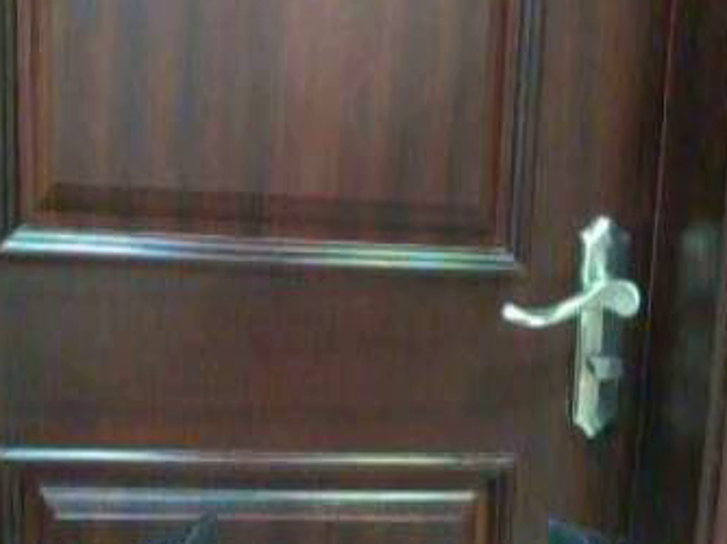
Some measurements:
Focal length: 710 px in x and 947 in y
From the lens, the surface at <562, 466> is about 0.634 m away.
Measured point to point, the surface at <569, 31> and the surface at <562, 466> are 0.284 m apart.
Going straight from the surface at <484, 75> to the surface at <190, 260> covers 0.268 m.
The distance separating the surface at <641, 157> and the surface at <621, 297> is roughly 0.103 m.
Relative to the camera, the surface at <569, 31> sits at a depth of 0.600 m.
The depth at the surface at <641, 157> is 0.618 m.
